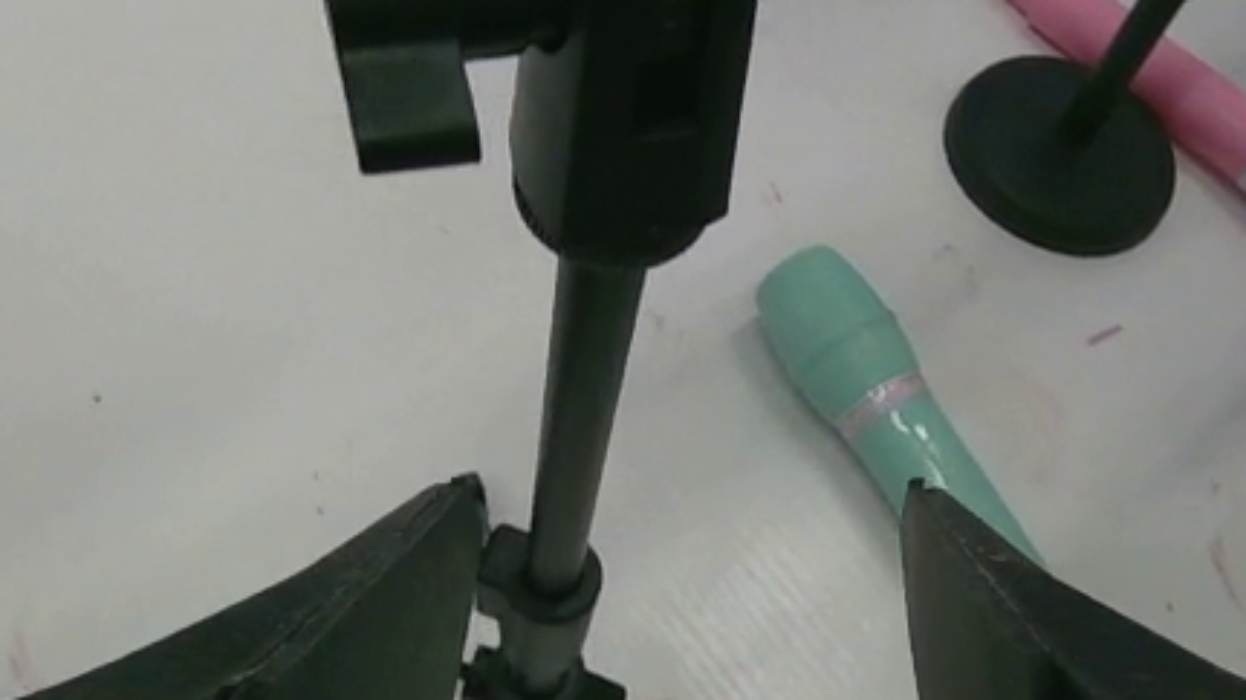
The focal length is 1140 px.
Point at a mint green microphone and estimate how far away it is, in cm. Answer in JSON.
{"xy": [888, 429], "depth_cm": 39.9}
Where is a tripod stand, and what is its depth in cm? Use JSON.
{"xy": [576, 389], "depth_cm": 15.1}
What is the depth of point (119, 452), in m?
0.375
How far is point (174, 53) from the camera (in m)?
0.461
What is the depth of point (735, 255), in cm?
46.6
